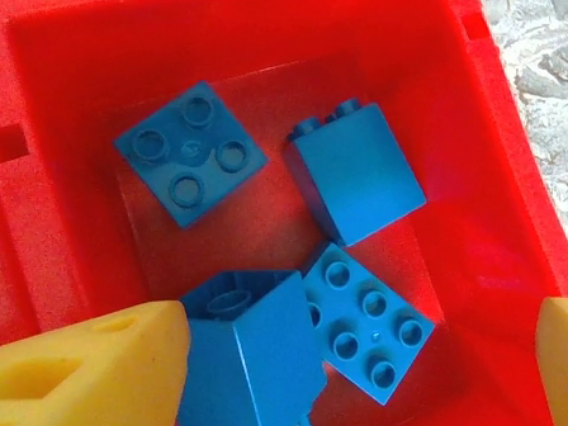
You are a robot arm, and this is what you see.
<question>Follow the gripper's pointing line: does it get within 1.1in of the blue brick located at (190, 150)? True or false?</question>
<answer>false</answer>
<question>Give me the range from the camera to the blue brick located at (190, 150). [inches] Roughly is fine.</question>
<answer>6in</answer>
